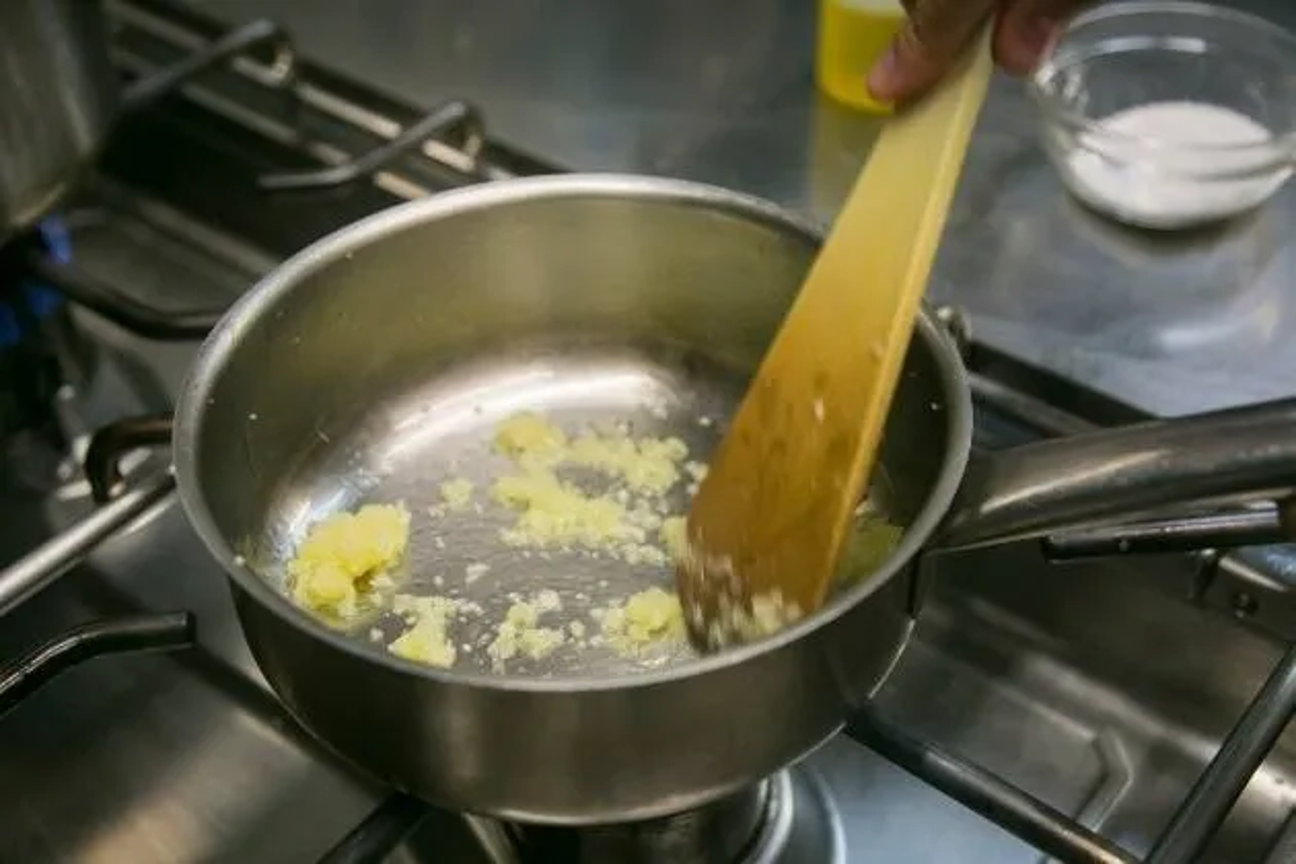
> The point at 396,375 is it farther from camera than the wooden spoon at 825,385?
yes
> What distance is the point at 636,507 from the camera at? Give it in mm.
645 mm
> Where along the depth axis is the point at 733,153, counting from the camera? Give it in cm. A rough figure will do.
75 cm
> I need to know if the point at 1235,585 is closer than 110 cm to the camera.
yes
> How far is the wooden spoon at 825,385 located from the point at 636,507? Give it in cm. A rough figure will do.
9 cm
